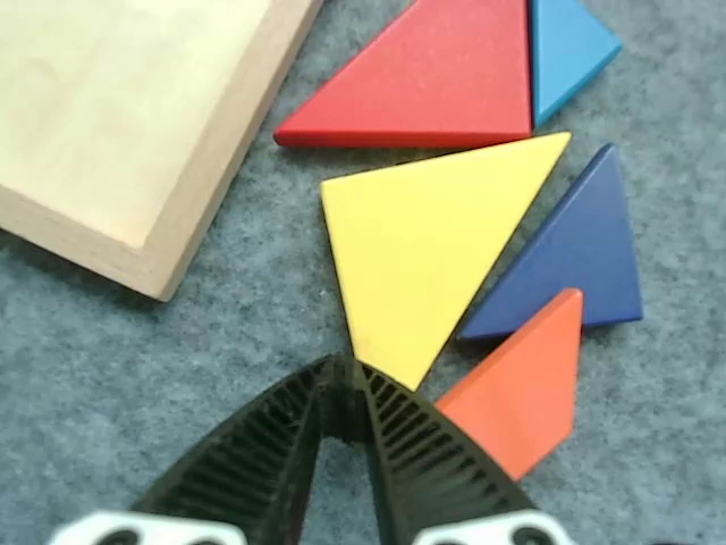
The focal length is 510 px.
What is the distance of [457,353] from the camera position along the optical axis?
136mm

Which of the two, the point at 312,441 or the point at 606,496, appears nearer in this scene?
the point at 312,441

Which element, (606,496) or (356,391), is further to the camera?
(606,496)

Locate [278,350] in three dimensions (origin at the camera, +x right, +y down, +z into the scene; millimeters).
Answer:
(-25, 20, 133)

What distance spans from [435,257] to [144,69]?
0.09 metres

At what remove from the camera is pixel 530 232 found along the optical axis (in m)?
0.14

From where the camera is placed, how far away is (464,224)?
0.13 meters

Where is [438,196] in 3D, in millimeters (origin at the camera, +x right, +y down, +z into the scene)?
(16, -20, 132)

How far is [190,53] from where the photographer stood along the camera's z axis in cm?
14.0

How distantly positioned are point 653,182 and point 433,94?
2.63 inches

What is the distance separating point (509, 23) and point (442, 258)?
6.7 centimetres

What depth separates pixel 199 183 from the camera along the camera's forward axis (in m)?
0.13

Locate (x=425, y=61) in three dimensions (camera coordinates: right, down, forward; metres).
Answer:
(0.013, -0.056, 0.137)

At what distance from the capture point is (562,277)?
0.13m

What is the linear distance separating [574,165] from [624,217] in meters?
0.02

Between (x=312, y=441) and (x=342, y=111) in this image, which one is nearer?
(x=312, y=441)

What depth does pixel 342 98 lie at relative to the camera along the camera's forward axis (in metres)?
0.13

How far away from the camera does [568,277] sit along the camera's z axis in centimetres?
13.1

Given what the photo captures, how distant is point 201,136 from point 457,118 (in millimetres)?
66

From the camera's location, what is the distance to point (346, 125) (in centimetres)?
13.4

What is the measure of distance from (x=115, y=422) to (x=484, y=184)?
0.11 meters
